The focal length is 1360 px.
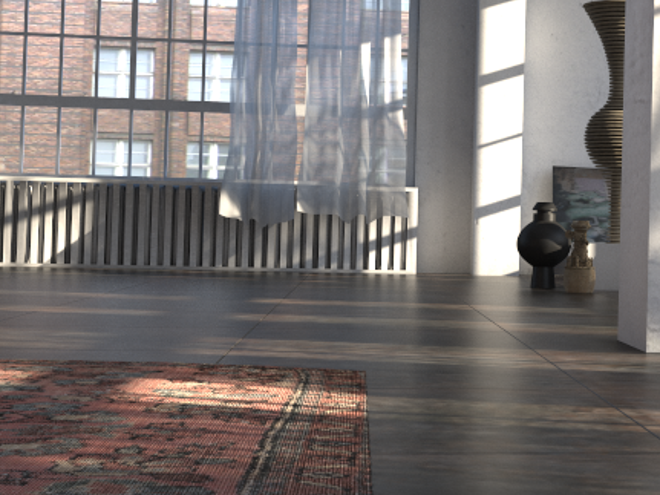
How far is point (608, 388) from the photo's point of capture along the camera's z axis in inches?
151

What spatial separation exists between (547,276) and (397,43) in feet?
12.6

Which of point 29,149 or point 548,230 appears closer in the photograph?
point 548,230

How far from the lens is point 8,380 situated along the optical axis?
379cm

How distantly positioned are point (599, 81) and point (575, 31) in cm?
59

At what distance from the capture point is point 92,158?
13964mm

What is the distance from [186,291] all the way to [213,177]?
4882 mm

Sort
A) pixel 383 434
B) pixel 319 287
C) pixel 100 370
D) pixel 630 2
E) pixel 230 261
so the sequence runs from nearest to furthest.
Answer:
pixel 383 434 < pixel 100 370 < pixel 630 2 < pixel 319 287 < pixel 230 261

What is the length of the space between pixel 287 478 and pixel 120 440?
0.52 m

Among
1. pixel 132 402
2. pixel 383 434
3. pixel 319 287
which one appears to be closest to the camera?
pixel 383 434

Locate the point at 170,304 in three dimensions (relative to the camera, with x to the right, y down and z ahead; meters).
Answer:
(-0.86, 0.31, 7.76)

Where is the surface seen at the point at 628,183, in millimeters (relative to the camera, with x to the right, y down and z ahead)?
(1210, -260, 5431)

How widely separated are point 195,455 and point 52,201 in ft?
37.1

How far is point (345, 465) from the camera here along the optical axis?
2.57 meters

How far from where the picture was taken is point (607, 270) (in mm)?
10459

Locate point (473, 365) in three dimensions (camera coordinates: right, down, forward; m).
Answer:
(0.47, 0.39, 4.48)

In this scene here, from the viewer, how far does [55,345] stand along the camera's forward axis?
5.09m

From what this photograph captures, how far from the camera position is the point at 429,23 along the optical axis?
45.6ft

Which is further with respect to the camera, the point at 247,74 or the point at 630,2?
the point at 247,74

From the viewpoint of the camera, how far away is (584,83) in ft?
45.5

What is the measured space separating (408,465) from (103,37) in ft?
38.9

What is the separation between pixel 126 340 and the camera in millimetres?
5316
